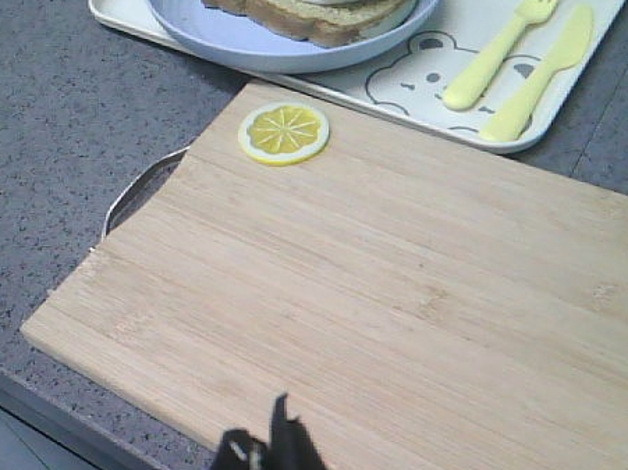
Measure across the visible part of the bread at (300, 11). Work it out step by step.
True span ≈ 13.6 cm
Edges: (227, 11), (411, 11)
Span in pixels = 411 - 227 = 184 px
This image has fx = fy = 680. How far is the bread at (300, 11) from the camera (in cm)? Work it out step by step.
Distance from the camera = focal length · true span / span in pixels = 680 · 13.6 / 184 = 50.3 cm
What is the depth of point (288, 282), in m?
0.373
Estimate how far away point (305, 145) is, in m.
0.429
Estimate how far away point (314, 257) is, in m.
0.381
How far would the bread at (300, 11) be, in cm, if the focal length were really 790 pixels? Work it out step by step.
Distance from the camera = focal length · true span / span in pixels = 790 · 13.6 / 184 = 58.4 cm
